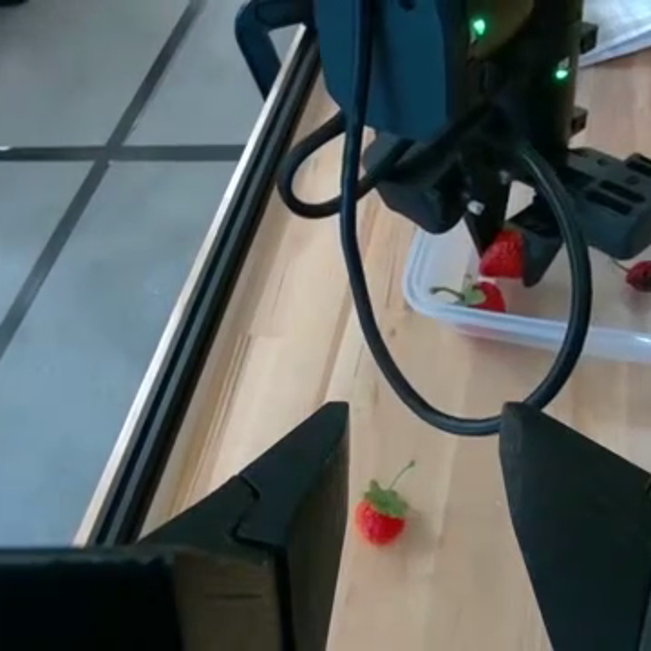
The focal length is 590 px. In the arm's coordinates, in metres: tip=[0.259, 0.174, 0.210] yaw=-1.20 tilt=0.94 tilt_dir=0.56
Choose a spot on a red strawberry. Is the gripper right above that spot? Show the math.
Red strawberry: pixel (505, 255)
Going straight down, the gripper lands at: (520, 598)
Error right in the picture ≈ 0.017 m, ignoring height (the point only appears left of the landing spot because of the viewpoint)
Error up in the picture ≈ 0.181 m
Picture right, in the arm's axes = (cos(yaw), sin(yaw)) = (cos(-1.20), sin(-1.20)) = (0.362, -0.932)
Picture up, in the arm's axes = (-sin(yaw), cos(yaw)) = (0.932, 0.362)
Move = error right × picture right + error up × picture up = 0.017 × (0.362, -0.932) + 0.181 × (0.932, 0.362) = (0.175, 0.050) m
Goal = tip + move = (0.259, 0.174) + (0.175, 0.050) = (0.434, 0.224) m
Distance to move = √(0.175² + 0.050²) = 0.182 m
Lined up (within 0.02 m)? 0.182 ≥ 0.02, so no
